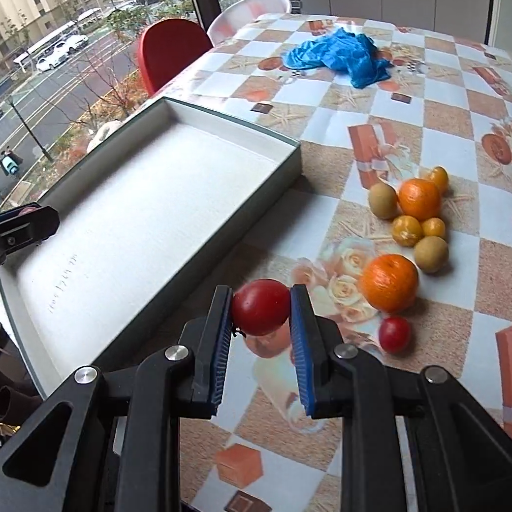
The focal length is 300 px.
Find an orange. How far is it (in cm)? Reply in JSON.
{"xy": [390, 279], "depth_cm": 17.0}
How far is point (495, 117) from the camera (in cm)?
28.4
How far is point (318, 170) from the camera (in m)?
0.277
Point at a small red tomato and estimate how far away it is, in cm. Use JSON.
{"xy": [262, 304], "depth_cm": 10.8}
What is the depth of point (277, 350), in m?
0.187
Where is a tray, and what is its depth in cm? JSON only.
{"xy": [158, 201], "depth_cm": 28.3}
